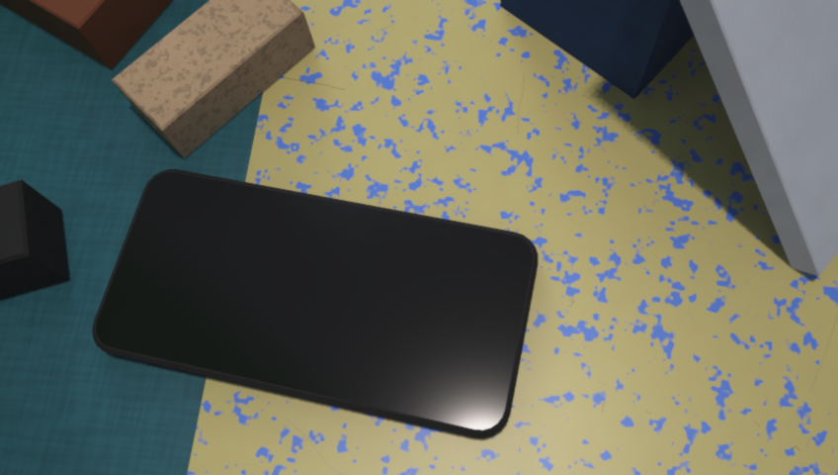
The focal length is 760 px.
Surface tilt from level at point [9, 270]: 90 deg
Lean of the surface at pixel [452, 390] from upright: 90 deg
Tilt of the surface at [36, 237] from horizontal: 90 deg
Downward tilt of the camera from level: 69 deg
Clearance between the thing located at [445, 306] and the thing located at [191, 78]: 0.007 m
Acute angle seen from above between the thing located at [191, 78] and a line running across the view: 45 deg
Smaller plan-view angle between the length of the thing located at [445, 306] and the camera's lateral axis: 13 deg
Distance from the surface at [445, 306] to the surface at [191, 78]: 0.123 m
